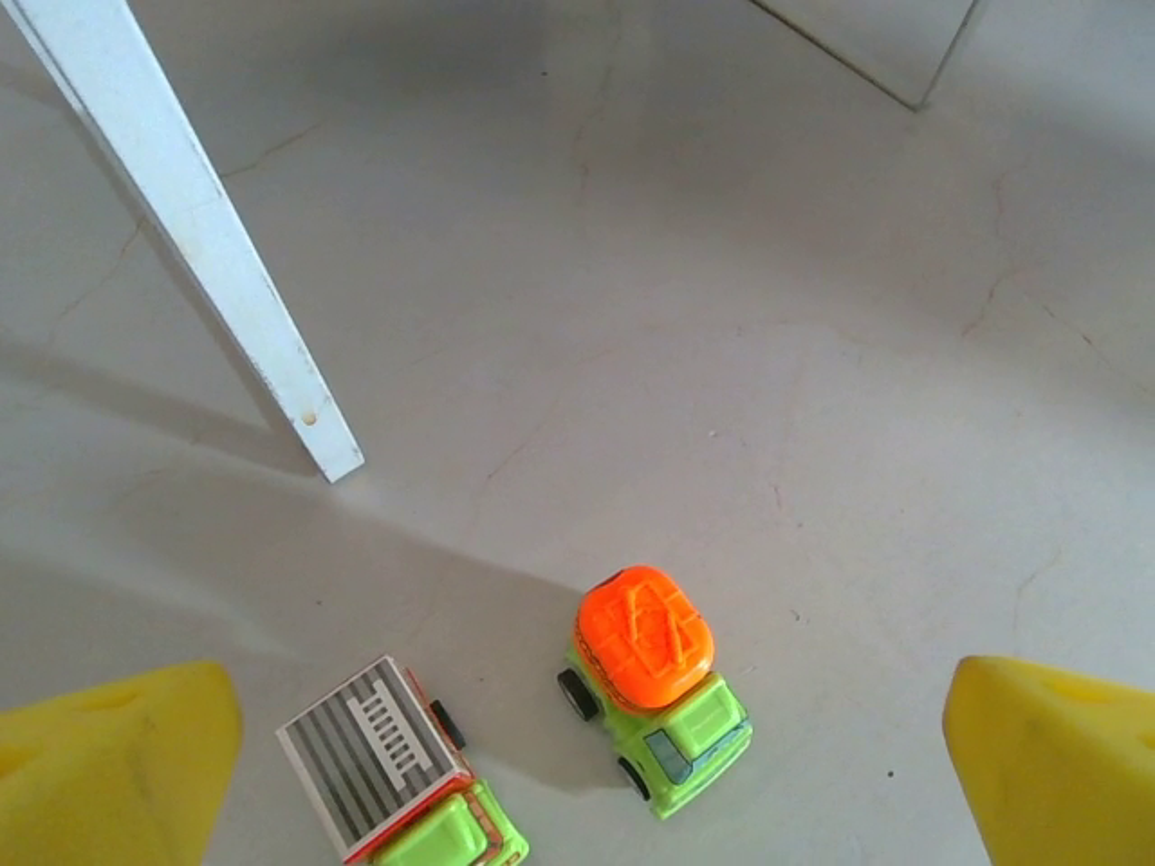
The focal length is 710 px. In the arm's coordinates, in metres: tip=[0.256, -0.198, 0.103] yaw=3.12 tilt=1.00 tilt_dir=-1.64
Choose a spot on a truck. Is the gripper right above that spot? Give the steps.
Truck: at (639, 654)
Where the gripper would land: (566, 773)
Offset right in the picture ≈ 0.014 m
Offset up in the picture ≈ 0.019 m
Picture right, in the arm's axes = (cos(yaw), sin(yaw)) = (cos(3.12), sin(3.12)) = (-1.000, 0.022)
Picture up, in the arm's axes = (-sin(yaw), cos(yaw)) = (-0.022, -1.000)
Move = offset right · picture right + offset up · picture up = 0.014 · (-1.000, 0.022) + 0.019 · (-0.022, -1.000) = (-0.014, -0.019) m
Goal = tip + move = (0.256, -0.198) + (-0.014, -0.019) = (0.242, -0.217) m
Distance to move = √((-0.014)² + (-0.019)²) = 0.024 m
Lined up (within 0.02 m)? 0.024 ≥ 0.02, so no
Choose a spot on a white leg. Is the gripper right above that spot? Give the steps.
White leg: at (91, 44)
Where the gripper would land: (566, 773)
Offset right in the picture ≈ -0.069 m
Offset up in the picture ≈ 0.075 m
Picture right, in the arm's axes = (cos(yaw), sin(yaw)) = (cos(3.12), sin(3.12)) = (-1.000, 0.022)
Picture up, in the arm's axes = (-sin(yaw), cos(yaw)) = (-0.022, -1.000)
Move = offset right · picture right + offset up · picture up = -0.069 · (-1.000, 0.022) + 0.075 · (-0.022, -1.000) = (0.067, -0.077) m
Goal = tip + move = (0.256, -0.198) + (0.067, -0.077) = (0.323, -0.275) m
Distance to move = √(0.067² + (-0.077)²) = 0.102 m
Lined up (within 0.02 m)? 0.102 ≥ 0.02, so no
